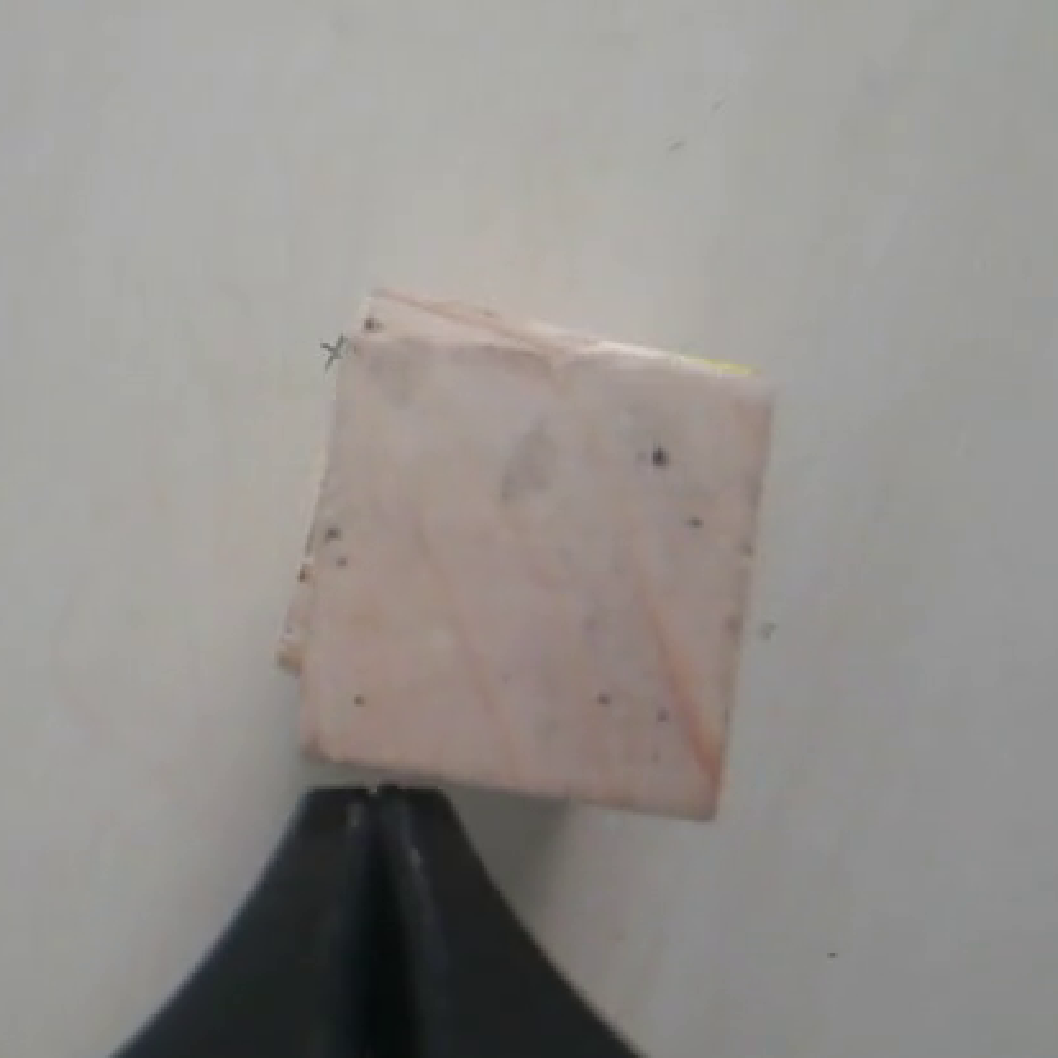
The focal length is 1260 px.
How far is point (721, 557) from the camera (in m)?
0.112
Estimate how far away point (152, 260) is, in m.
0.350
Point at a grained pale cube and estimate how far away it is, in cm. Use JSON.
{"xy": [516, 618], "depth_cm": 11.3}
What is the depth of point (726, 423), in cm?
11.2
